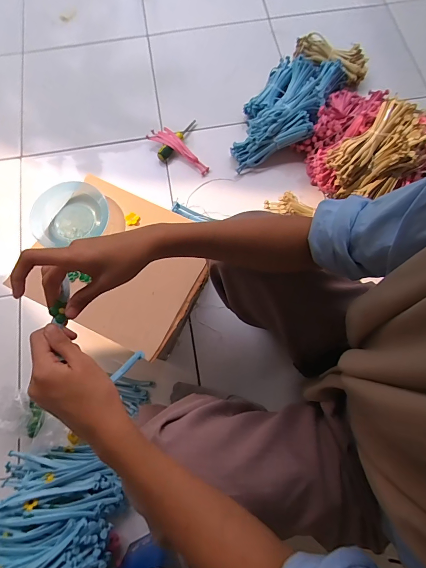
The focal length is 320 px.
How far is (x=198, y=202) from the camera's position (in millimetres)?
806

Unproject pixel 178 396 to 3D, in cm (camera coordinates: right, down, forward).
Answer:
(-7.4, 23.9, 67.3)

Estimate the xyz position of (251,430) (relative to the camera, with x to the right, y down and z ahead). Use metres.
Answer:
(0.045, 0.173, 0.375)

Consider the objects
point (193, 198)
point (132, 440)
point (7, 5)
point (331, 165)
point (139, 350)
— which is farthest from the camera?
point (7, 5)

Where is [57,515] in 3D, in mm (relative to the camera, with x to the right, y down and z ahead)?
(-270, 402, 552)

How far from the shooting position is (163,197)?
811 mm

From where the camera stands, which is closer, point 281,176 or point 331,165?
point 331,165

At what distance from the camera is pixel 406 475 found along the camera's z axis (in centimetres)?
20.2

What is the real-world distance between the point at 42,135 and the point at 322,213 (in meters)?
1.859

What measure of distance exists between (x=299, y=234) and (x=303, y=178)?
0.579 m

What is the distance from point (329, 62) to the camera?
84.8cm

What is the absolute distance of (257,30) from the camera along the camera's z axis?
37.17 inches

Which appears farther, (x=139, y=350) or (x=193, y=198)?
(x=193, y=198)

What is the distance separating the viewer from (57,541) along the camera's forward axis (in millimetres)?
534

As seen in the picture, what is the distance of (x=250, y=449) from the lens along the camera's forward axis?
0.348 metres

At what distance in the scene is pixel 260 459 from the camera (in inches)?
13.72

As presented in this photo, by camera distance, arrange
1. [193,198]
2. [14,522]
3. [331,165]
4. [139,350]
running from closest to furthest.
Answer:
[139,350]
[14,522]
[331,165]
[193,198]

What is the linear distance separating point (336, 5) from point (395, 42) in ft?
1.036

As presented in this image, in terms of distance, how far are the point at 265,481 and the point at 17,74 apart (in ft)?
4.291

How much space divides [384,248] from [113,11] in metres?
1.336

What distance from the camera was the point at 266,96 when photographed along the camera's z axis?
82.6 centimetres

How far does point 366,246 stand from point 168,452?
0.278 metres

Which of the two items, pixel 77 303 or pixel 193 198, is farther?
pixel 193 198
